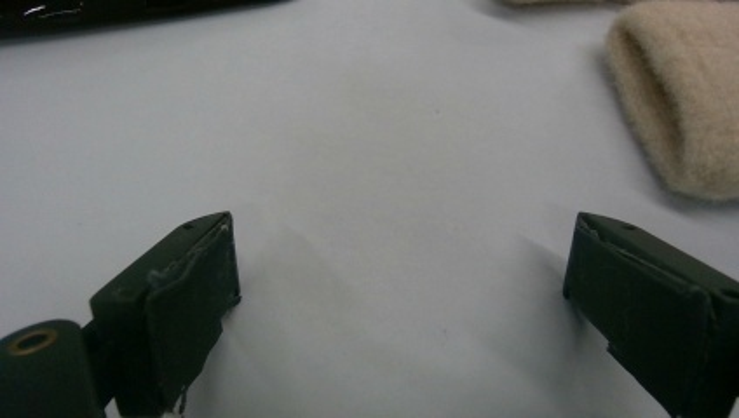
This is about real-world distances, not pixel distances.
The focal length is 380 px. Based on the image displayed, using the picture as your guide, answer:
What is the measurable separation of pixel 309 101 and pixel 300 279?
65mm

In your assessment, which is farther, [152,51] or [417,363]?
[152,51]

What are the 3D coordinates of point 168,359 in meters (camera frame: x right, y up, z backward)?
(-0.032, -0.024, -0.060)

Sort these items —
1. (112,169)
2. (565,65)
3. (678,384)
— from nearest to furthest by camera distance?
(678,384) → (112,169) → (565,65)

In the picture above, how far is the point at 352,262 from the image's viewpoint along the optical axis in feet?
0.35

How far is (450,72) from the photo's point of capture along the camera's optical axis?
14.2 centimetres

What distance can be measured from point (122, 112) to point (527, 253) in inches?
5.57

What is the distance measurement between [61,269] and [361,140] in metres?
0.10

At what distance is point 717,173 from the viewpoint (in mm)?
106

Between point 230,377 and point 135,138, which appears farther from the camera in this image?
point 135,138

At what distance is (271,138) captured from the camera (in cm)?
12.7

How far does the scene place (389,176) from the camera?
0.395 feet

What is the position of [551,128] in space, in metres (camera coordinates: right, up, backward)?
(0.063, 0.028, -0.130)

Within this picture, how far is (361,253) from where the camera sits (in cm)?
10.9

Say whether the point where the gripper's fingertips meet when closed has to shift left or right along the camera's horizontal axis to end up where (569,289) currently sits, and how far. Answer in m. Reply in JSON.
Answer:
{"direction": "right", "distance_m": 0.044}

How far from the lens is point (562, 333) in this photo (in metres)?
0.10

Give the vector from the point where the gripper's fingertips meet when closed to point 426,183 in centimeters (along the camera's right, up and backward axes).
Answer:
(0.9, 1.4, -0.7)

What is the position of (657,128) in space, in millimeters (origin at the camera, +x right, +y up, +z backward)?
(92, 26, -120)

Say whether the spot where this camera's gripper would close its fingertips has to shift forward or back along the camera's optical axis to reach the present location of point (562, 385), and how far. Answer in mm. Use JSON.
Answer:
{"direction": "back", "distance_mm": 19}

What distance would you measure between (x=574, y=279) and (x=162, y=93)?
14.4 centimetres

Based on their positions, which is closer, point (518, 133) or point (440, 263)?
point (440, 263)

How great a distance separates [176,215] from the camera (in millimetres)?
114

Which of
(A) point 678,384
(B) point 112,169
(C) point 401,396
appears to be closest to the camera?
(A) point 678,384

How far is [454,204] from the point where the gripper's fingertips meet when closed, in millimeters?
19

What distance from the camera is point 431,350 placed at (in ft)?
0.32

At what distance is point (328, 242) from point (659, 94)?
0.383 feet
